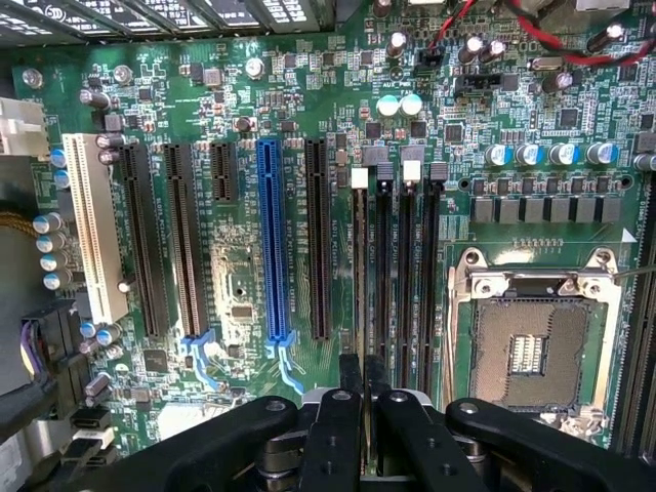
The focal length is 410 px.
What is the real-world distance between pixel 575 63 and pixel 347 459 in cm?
16.7

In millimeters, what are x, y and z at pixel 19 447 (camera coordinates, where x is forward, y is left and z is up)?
(194, 149, -96)

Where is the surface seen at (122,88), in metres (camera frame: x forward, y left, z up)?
(0.173, 0.089, 0.070)

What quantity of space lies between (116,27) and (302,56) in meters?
0.074

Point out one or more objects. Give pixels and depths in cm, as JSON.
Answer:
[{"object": "ram", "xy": [359, 277], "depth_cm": 18.2}, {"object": "bright-blue socket", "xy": [269, 235], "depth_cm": 17.4}]

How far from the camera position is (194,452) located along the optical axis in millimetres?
84

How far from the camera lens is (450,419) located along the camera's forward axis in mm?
102

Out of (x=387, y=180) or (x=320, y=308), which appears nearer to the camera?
(x=387, y=180)

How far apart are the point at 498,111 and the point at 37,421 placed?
0.864ft

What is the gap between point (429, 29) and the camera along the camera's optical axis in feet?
0.517

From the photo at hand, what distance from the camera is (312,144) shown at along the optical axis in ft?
0.535

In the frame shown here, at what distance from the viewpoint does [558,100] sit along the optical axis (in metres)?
0.160

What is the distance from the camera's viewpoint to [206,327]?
0.194 meters

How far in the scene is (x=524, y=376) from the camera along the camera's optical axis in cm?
18.8

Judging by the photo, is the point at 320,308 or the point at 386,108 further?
the point at 320,308

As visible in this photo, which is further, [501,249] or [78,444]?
[78,444]

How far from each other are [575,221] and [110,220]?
20.2cm

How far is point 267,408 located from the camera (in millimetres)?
104
